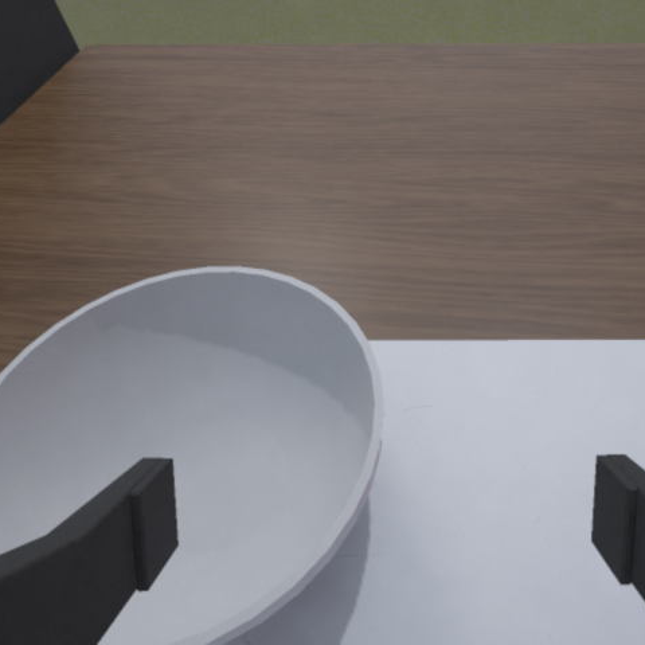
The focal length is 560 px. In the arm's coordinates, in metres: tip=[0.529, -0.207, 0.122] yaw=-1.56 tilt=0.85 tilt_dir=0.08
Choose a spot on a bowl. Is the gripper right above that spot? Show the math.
Bowl: pixel (208, 403)
Where the gripper would land, going straight down: (410, 611)
Gap right in the picture ≈ -0.085 m
Gap up in the picture ≈ 0.084 m
Picture right, in the arm's axes = (cos(yaw), sin(yaw)) = (cos(-1.56), sin(-1.56)) = (0.011, -1.000)
Picture up, in the arm's axes = (-sin(yaw), cos(yaw)) = (1.000, 0.011)
Move = gap right * picture right + gap up * picture up = -0.085 * (0.011, -1.000) + 0.084 * (1.000, 0.011) = (0.083, 0.086) m
Target = tip + move = (0.529, -0.207) + (0.083, 0.086) = (0.612, -0.121) m
Length of the move = sqrt(0.083^2 + 0.086^2) = 0.120 m
Lined up (within 0.02 m)? 0.120 >= 0.02, so no
